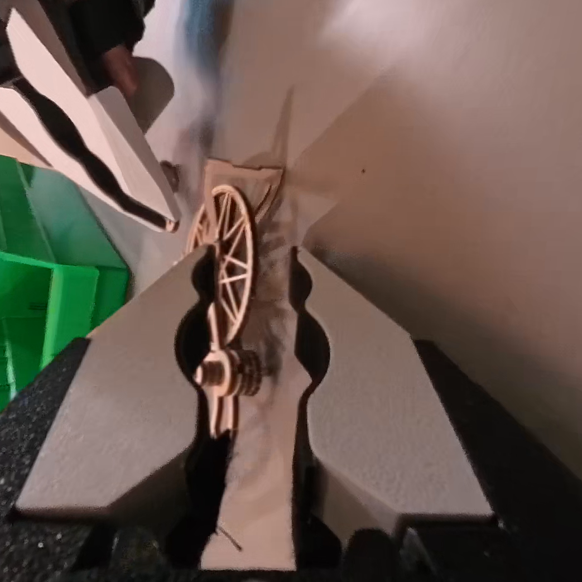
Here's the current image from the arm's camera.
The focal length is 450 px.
Q1. Distance of the spot at (233, 320) from camera < 9 cm?
A1. No

Q2. i need the depth for the spot at (571, 32)
[centimetres]
A2. 9.6

Q3. Say the depth of the spot at (77, 14). [centimetres]
A3. 17.9

